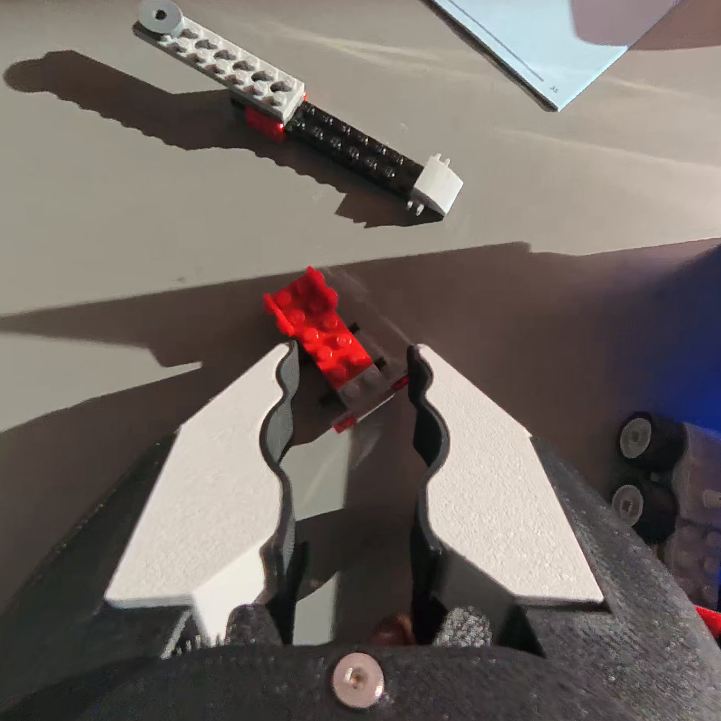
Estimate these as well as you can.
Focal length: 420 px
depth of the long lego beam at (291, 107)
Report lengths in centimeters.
17.0
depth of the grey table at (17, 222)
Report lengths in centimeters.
15.9
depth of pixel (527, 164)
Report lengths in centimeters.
18.9
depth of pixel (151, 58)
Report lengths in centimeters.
18.4
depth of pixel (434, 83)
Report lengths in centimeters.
19.6
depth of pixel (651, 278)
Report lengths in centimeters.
17.9
